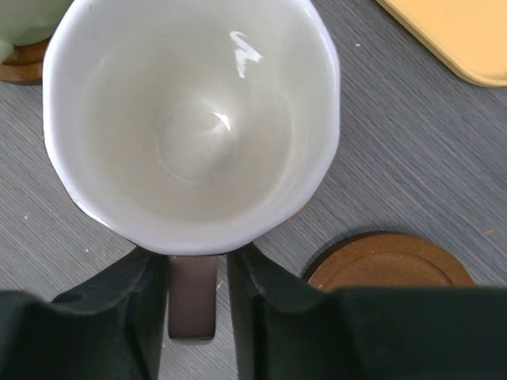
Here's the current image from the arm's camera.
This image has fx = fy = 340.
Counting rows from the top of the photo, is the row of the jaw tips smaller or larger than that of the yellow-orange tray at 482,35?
larger
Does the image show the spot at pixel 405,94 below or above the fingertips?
above
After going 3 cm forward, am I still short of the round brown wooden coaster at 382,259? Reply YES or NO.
NO
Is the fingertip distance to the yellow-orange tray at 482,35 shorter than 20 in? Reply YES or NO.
YES
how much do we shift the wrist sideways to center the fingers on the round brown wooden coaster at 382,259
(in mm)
right 109 mm
